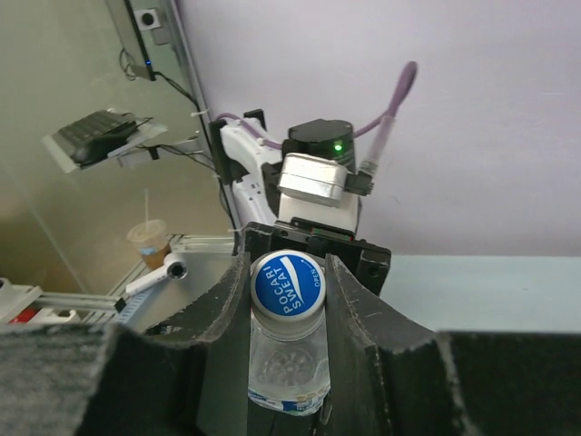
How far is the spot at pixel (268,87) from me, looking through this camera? Approx. 30.3 inches
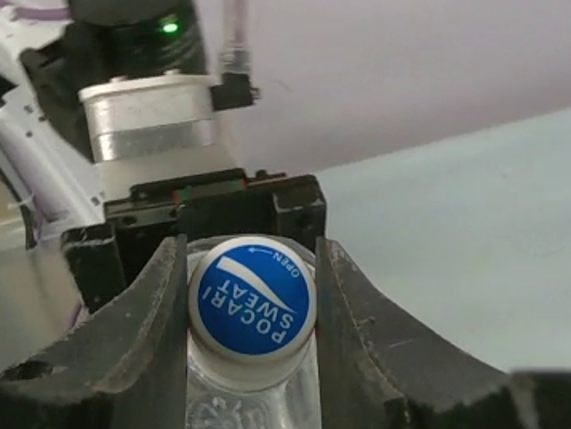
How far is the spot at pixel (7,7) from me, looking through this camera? Approx. 18.0 inches
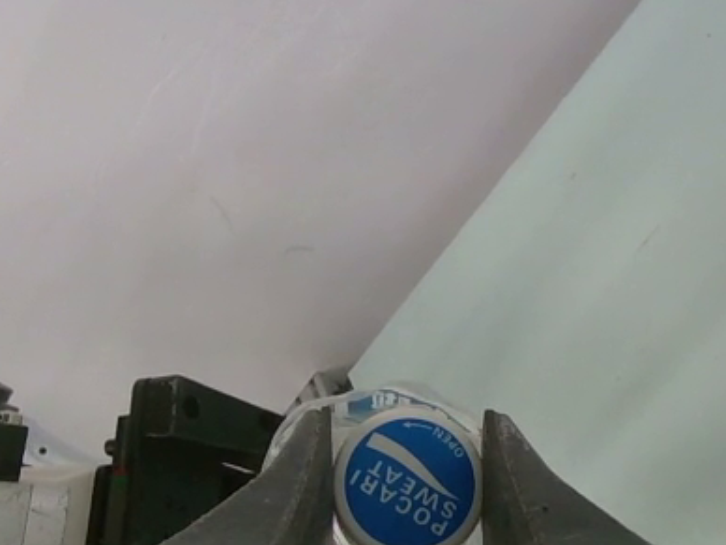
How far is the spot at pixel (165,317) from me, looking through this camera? Approx. 33.1 inches
